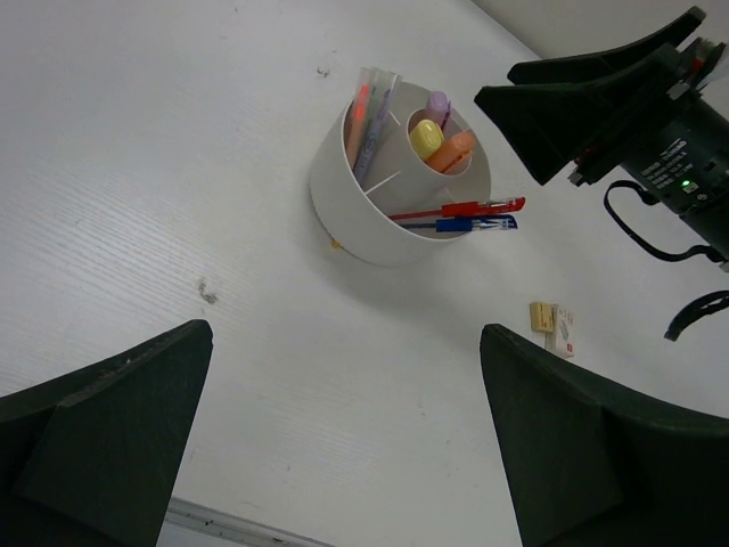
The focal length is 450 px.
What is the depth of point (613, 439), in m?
0.071
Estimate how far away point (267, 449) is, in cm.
33.5
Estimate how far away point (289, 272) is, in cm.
38.5
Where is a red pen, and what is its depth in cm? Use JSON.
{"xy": [467, 210], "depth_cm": 34.1}
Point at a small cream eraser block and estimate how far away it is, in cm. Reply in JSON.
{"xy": [540, 312], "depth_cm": 49.5}
